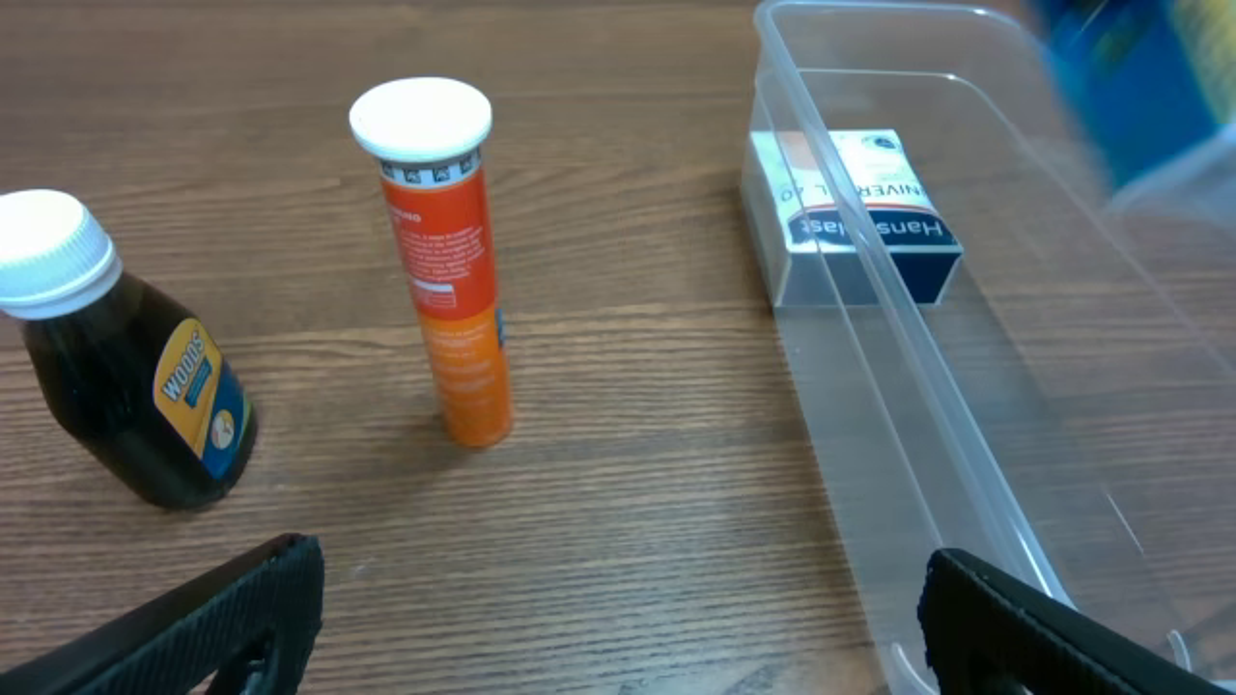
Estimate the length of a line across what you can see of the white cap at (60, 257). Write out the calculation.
Physical size ≈ 3.3 cm
Edge pixels: (60, 192), (60, 313)
Apparent size = 313 − 192 = 121 px
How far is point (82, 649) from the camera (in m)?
0.060
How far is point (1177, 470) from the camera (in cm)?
25.9
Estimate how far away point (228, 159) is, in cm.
37.0
